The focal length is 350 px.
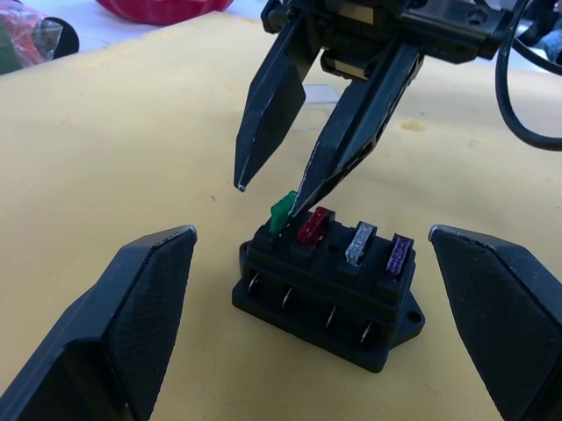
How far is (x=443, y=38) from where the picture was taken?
0.117 meters

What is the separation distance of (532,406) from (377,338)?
71 mm

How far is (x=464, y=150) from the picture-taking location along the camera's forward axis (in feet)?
0.873

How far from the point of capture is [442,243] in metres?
0.097

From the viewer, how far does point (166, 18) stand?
0.530 m

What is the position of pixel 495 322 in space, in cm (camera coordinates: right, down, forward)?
(4.6, 2.4, 7.2)

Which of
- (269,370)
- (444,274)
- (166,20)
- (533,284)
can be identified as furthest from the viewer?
(166,20)

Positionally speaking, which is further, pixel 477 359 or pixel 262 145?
pixel 262 145

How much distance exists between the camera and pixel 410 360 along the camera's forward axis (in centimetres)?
13.4

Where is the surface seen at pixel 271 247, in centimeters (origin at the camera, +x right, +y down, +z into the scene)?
(-0.3, 1.5, 13.4)

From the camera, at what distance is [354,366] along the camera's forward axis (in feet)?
0.427

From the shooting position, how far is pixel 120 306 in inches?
2.42

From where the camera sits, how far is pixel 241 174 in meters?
0.139

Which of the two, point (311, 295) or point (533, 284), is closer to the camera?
point (533, 284)

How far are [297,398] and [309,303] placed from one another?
34mm

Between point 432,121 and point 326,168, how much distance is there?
8.78 inches

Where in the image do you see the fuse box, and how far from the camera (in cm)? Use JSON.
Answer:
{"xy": [327, 288], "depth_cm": 12.7}

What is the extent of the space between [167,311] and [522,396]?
74mm

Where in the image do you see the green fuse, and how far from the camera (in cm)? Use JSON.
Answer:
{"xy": [281, 212], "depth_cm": 13.8}
